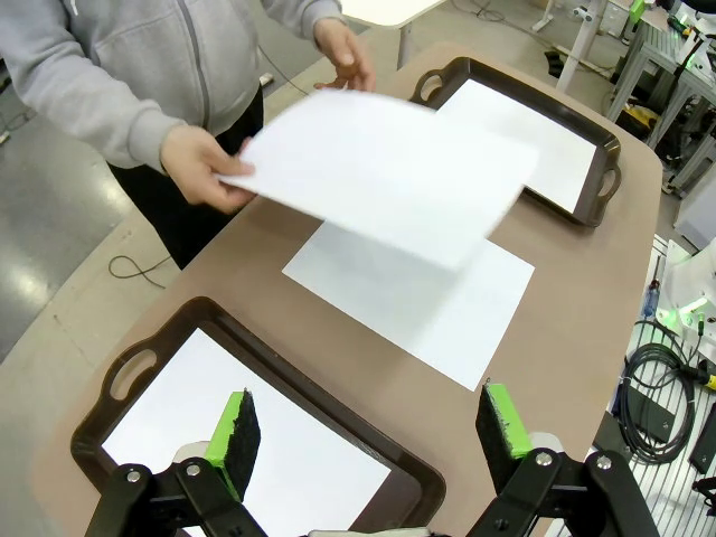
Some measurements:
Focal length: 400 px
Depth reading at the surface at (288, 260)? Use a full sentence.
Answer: The surface at (288, 260) lies at roughly 0.55 metres from the camera.
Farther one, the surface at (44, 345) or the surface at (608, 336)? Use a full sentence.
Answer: Looking at the surface at (44, 345) and the surface at (608, 336), the one further back is the surface at (44, 345).
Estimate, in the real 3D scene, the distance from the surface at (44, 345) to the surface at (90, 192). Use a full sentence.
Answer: As the crow flies, the surface at (44, 345) to the surface at (90, 192) is 0.84 metres.
